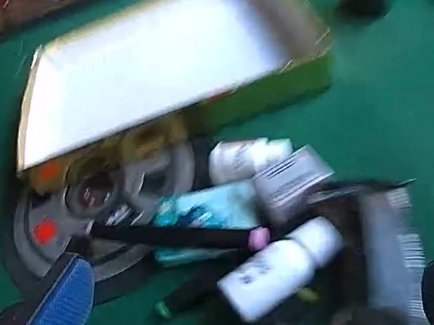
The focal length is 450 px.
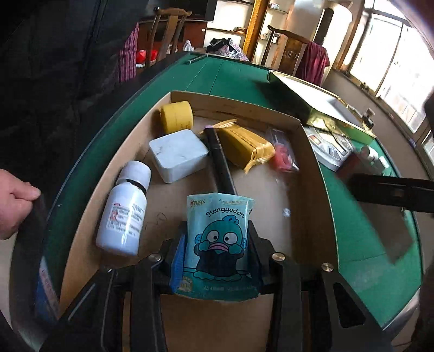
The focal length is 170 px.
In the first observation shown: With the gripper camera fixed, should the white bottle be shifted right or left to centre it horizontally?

left

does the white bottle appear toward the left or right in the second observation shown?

left

